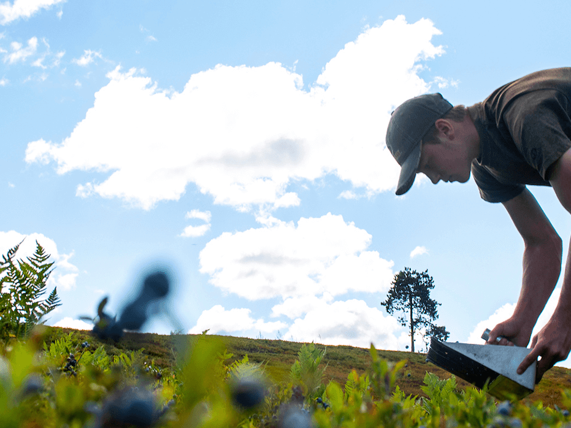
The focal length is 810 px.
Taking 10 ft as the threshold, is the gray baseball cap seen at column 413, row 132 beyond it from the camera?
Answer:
no
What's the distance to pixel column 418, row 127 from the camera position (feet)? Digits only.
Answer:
7.1
